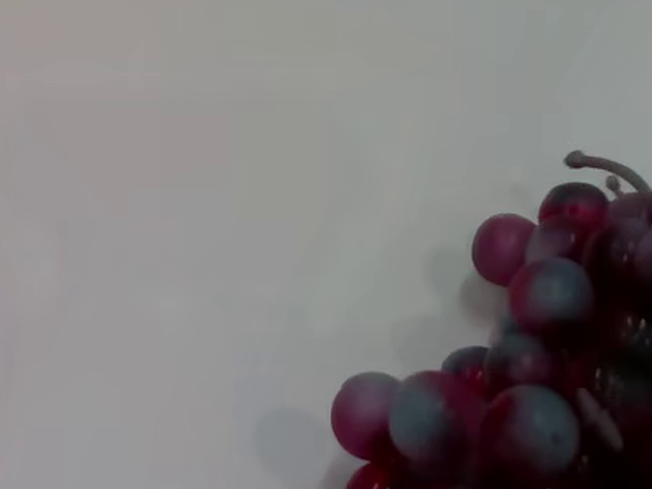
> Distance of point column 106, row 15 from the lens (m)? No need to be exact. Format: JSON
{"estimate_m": 0.30}
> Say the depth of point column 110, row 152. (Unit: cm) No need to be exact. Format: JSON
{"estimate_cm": 28}
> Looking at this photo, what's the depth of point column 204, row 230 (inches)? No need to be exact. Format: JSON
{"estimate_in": 11}
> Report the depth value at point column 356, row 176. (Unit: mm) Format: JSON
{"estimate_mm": 278}
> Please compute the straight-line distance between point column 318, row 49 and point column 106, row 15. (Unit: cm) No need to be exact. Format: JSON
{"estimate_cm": 6}
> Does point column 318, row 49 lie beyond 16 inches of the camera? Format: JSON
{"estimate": false}
